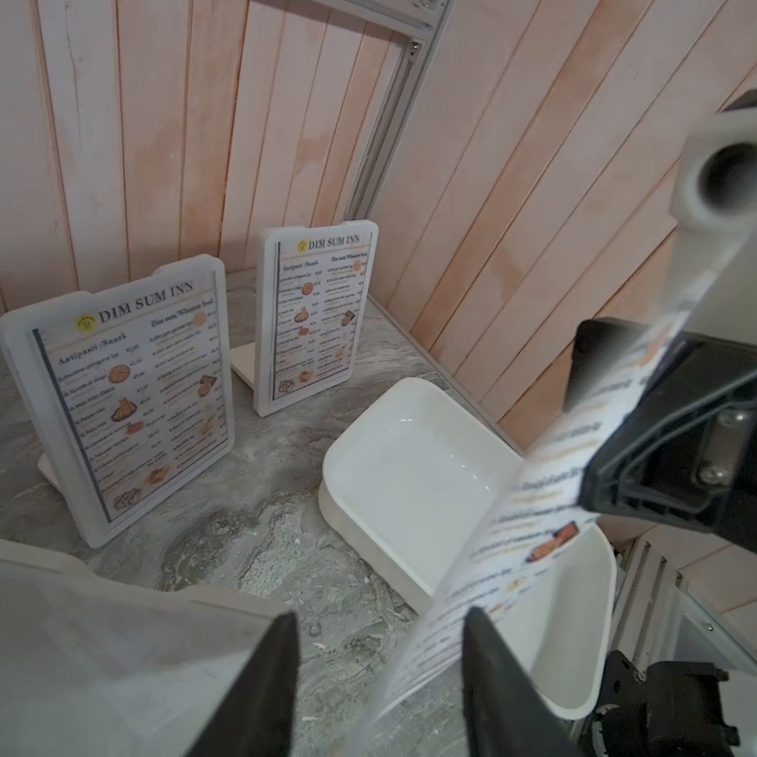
Robot self-check: advance 400 millimetres in gripper direction; still short of the Special Menu holder at 118,358? Write 1 for yes and 0 for no. 0
Tell me whether the Special Menu holder at 118,358 is left or right of the end effector. left
